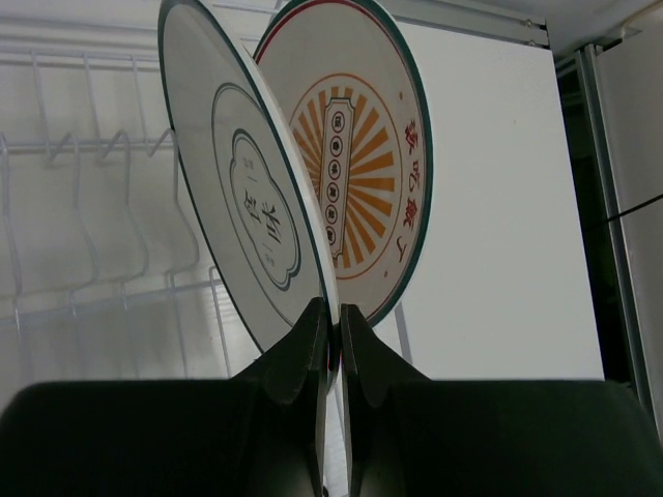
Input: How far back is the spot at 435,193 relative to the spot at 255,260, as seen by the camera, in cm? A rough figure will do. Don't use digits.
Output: twenty-two centimetres
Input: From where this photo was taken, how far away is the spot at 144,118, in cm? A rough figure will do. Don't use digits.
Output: thirty-two centimetres
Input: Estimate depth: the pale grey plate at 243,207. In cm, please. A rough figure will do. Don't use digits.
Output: twenty centimetres
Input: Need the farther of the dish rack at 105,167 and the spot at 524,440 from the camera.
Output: the dish rack at 105,167
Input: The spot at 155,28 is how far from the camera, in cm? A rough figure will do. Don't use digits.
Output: thirty-three centimetres
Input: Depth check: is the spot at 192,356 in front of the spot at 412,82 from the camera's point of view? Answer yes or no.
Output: no
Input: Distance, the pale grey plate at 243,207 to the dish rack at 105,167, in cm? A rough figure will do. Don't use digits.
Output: seventeen centimetres
